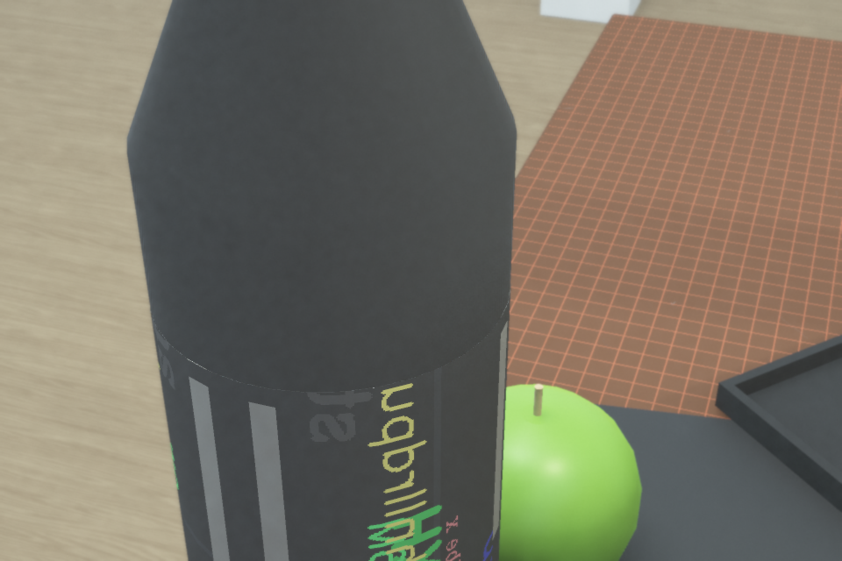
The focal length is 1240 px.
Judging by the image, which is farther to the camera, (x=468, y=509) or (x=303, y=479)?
(x=468, y=509)

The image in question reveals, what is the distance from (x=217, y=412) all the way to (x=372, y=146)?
0.216 feet

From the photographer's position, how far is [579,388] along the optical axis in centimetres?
47.6

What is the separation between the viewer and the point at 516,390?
14.92 inches

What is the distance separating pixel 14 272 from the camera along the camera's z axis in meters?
1.85

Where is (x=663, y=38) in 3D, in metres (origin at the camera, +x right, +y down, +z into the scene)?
(0.148, -0.148, 0.761)

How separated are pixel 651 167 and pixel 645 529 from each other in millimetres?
257

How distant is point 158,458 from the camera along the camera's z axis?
1.51 meters

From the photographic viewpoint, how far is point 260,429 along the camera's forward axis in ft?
0.79

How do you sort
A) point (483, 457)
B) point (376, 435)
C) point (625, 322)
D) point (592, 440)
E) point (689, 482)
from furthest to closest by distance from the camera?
1. point (625, 322)
2. point (689, 482)
3. point (592, 440)
4. point (483, 457)
5. point (376, 435)

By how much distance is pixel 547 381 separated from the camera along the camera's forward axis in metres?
0.48

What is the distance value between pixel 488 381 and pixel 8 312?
1.62 m

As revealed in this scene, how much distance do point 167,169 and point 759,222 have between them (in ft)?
1.35

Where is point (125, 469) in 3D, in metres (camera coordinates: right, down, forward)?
(-0.354, 0.227, 1.491)

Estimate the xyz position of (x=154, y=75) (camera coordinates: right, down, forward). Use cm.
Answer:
(-4.9, -3.7, 22.7)

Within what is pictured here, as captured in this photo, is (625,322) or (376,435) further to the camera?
(625,322)

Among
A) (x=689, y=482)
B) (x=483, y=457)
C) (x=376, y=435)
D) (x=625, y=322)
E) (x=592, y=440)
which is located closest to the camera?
(x=376, y=435)

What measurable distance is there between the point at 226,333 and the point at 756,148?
1.530 feet

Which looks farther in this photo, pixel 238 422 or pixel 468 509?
pixel 468 509

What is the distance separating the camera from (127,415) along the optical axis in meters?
1.57

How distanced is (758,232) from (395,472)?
36.6cm

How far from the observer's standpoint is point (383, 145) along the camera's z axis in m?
0.21

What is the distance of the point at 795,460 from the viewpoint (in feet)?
1.41
